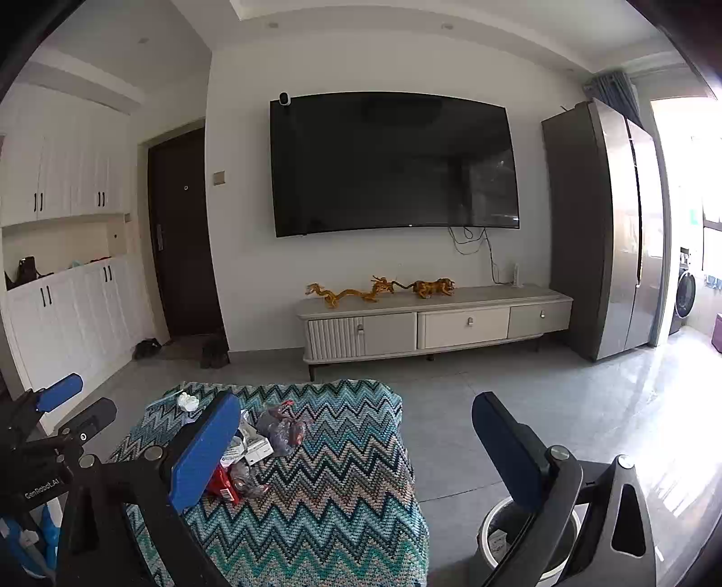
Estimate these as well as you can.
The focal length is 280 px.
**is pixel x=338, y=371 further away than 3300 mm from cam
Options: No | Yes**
No

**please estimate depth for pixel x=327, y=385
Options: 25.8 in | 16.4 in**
25.8 in

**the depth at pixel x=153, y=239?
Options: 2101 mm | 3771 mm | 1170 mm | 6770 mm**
2101 mm

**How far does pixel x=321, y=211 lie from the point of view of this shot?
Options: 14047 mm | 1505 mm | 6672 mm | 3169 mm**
1505 mm

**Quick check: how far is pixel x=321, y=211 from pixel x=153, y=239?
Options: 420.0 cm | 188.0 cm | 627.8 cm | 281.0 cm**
188.0 cm

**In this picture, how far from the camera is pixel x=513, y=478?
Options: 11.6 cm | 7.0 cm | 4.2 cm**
7.0 cm

